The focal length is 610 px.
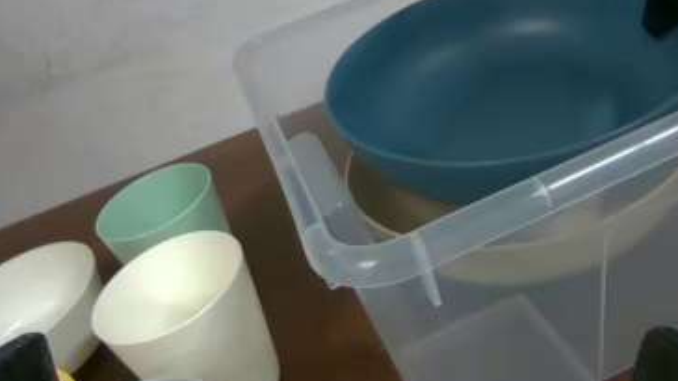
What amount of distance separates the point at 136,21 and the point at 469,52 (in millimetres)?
340

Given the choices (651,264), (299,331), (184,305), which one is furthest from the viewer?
(299,331)

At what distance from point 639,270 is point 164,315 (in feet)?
0.771

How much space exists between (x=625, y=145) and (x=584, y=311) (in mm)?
81

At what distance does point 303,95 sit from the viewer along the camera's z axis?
40.0 cm

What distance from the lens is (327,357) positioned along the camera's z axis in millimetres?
342

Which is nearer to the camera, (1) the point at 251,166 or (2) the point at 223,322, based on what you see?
(2) the point at 223,322

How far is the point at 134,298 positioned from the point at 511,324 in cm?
19.6

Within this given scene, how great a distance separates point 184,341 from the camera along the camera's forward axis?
10.65 inches

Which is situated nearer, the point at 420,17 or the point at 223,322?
the point at 223,322

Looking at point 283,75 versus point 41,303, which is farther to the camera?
point 41,303

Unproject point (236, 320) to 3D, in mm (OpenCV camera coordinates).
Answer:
(-48, 60, 288)

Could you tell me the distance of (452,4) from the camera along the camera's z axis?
360 mm

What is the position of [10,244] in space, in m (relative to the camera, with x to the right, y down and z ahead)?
(-0.315, 0.051, 0.588)

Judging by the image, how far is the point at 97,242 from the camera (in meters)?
0.537

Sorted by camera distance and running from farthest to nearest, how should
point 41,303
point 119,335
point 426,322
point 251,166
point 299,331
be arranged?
point 251,166
point 41,303
point 299,331
point 119,335
point 426,322

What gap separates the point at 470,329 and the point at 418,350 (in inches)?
0.80

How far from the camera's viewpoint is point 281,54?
0.385 meters

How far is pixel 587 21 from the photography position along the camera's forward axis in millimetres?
342

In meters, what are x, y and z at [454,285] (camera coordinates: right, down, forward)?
(0.039, 0.032, 0.207)

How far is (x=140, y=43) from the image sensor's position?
56.9 centimetres

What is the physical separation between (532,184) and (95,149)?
52.4cm

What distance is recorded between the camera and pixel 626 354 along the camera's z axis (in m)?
0.266
